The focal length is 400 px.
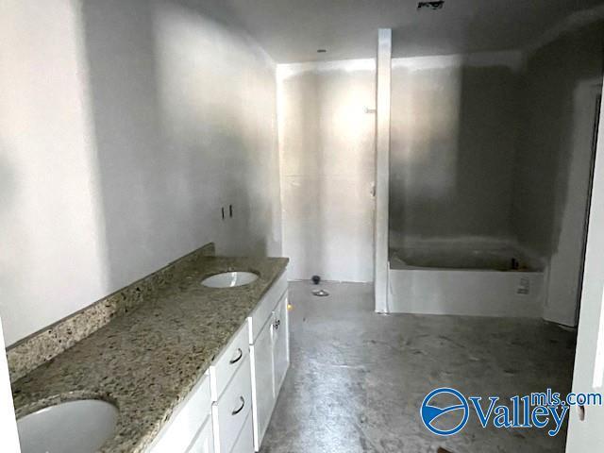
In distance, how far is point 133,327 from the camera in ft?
5.24

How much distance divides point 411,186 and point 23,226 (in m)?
3.99

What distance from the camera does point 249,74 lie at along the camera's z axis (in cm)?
353

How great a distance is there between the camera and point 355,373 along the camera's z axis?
110 inches

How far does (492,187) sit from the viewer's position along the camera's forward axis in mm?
4441

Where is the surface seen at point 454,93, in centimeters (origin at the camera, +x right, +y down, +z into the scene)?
(165, -144, 435)

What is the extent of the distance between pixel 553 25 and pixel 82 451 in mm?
4158

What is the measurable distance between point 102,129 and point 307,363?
82.2 inches

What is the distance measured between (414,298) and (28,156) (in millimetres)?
3367

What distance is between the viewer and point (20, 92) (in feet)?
4.11

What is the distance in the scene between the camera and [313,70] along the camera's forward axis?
4.52 metres

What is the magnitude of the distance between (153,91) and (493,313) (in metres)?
3.42

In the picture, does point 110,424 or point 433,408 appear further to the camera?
point 433,408

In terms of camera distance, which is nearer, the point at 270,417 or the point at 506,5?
the point at 270,417

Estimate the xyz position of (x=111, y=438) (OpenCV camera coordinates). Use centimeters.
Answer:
(-45, 50, 95)

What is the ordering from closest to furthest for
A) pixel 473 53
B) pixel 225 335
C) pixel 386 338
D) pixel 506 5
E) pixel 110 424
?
pixel 110 424
pixel 225 335
pixel 506 5
pixel 386 338
pixel 473 53

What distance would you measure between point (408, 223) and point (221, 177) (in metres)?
2.57

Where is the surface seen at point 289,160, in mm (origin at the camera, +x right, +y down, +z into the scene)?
(-151, -776, 4750)

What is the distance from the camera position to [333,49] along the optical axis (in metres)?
3.95

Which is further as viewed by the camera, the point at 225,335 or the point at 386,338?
the point at 386,338

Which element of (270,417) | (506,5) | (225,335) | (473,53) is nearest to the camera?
(225,335)

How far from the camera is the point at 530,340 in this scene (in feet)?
10.7

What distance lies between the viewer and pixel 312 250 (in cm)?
488
